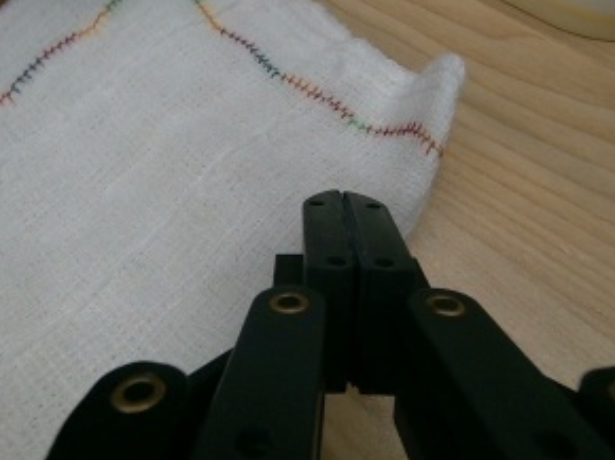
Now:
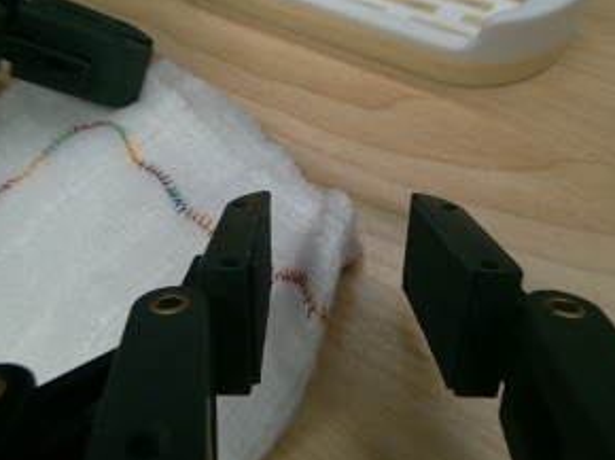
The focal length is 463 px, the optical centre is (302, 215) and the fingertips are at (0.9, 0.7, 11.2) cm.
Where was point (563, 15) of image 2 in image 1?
out of view
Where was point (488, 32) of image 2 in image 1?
out of view
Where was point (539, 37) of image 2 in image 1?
out of view
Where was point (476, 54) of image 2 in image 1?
[605, 0]
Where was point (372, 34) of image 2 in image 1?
out of view
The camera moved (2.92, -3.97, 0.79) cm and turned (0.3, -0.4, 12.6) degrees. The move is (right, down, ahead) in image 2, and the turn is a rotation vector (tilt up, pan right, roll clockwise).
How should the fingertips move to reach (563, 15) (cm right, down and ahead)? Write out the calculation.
Same point in image 1: out of view, so can't triangulate
Depth by eye ~ 13.5 cm
Right of the camera = (x - centre x) * depth / focal length = (563 - 302) * 13.5 / 463 = 7.6 cm
Down from the camera = (y - centre y) * depth / focal length = (15 - 215) * 13.5 / 463 = -5.8 cm
From the fingertips = (right, down, depth) - fingertips = (7.6, -5.8, 13.5) - (0.9, 0.7, 11.2) = (6.7, -6.5, 2.3) cm
Is that point where the fingertips would close? no
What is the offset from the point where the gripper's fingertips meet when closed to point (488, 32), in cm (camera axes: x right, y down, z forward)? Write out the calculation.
Same point in image 1: out of view, so can't triangulate
Depth by eye ~ 13.5 cm
Right of the camera = (x - centre x) * depth / focal length = (488 - 302) * 13.5 / 463 = 5.4 cm
Down from the camera = (y - centre y) * depth / focal length = (32 - 215) * 13.5 / 463 = -5.3 cm
From the fingertips = (right, down, depth) - fingertips = (5.4, -5.3, 13.5) - (0.9, 0.7, 11.2) = (4.5, -6.0, 2.3) cm
Is that point where the fingertips would close? no
